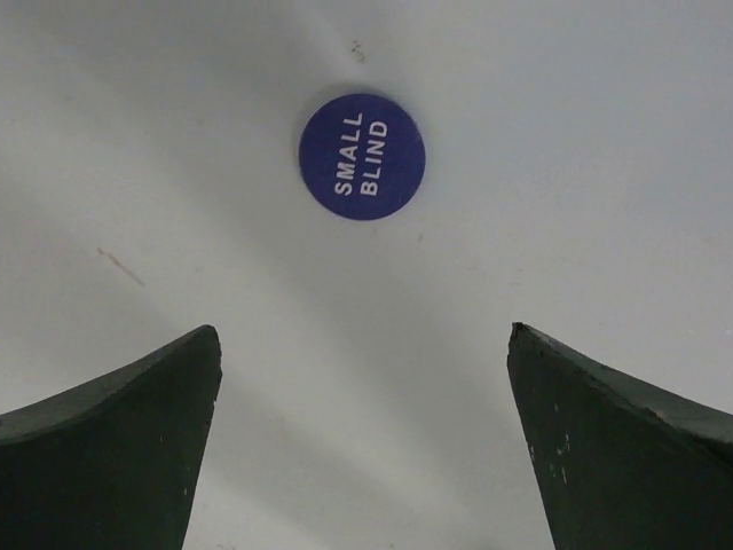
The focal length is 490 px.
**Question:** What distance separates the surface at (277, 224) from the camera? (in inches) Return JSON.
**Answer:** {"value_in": 8.0}

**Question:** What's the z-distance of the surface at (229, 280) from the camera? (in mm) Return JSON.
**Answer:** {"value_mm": 219}

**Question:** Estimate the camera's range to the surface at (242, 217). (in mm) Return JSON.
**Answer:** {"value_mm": 205}

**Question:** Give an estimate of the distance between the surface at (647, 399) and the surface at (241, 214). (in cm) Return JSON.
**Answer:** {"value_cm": 16.2}

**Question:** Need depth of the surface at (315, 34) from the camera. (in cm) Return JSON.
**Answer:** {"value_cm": 17.2}

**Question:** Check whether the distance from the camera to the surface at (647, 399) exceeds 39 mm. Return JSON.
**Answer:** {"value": true}

